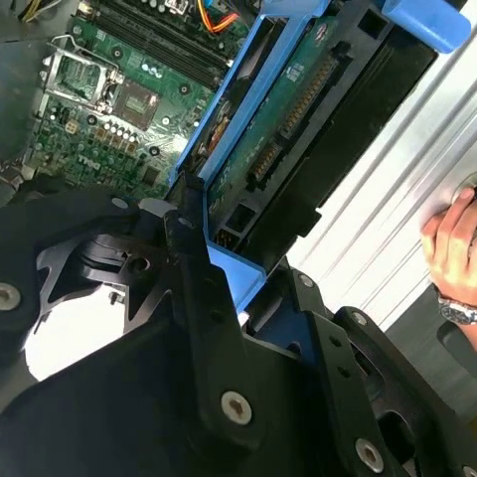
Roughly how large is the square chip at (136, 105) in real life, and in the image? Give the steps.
Physical size ≈ 4.0 cm
Opposite edges: (119, 97), (154, 113)
Size in the image = √((154 - 119)² + (113 - 97)²) = 38 px
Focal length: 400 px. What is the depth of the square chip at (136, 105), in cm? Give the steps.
Depth = focal length × physical size / size in the image = 400 × 4.0 / 38 = 42.1 cm
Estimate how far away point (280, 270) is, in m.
0.137
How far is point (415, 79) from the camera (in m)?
0.107
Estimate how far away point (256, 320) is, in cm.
13.1
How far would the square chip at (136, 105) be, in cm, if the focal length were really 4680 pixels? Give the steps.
Depth = focal length × physical size / size in the image = 4680 × 4.0 / 38 = 492.6 cm
